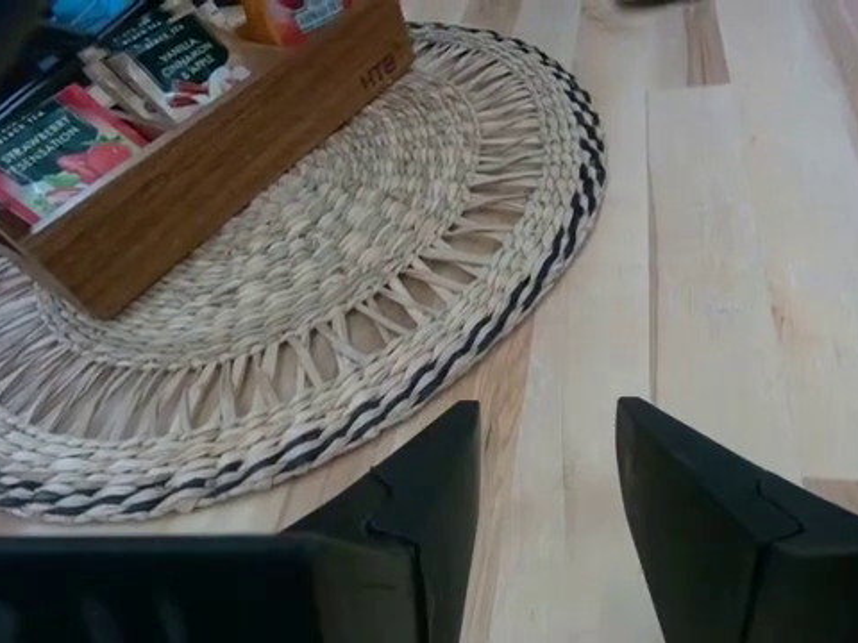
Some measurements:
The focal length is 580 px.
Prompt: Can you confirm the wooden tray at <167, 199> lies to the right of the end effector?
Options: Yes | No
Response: No

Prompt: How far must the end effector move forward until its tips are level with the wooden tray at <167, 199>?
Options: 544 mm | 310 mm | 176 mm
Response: 176 mm

